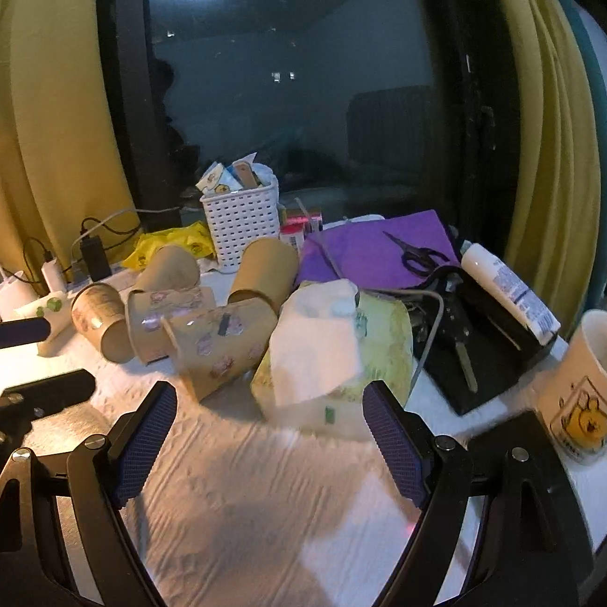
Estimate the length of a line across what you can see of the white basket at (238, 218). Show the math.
Actual span: about 9.4 cm
Edges: (211, 235), (278, 217)
Span in the image = sqrt((278 - 211)^2 + (235 - 217)^2) = 69 px
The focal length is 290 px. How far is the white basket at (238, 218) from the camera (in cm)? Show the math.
Distance = focal length * actual span / span in the image = 290 * 9.4 / 69 = 39.5 cm
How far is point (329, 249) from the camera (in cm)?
34.6
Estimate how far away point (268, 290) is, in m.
0.270
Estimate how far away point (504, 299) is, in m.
0.192
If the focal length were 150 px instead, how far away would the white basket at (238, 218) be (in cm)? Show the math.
Distance = focal length * actual span / span in the image = 150 * 9.4 / 69 = 20.4 cm
